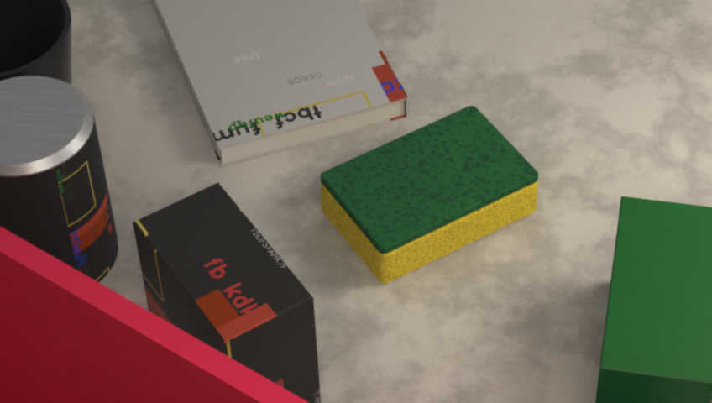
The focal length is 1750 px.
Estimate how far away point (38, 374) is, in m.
0.756
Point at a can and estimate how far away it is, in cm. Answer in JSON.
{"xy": [54, 174], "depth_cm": 89.6}
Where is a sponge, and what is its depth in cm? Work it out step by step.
Location: (428, 193)
Edge pixels: (341, 234), (515, 149)
Apparent size = sqrt((515 - 341)^2 + (234 - 149)^2) = 194 px
Actual size ≈ 11.0 cm
Depth = focal length * actual size / apparent size = 1750 * 11.0 / 194 = 99.2 cm
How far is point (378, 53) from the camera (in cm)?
107.6
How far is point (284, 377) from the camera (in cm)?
86.9
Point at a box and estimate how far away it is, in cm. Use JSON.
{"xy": [229, 289], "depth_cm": 84.5}
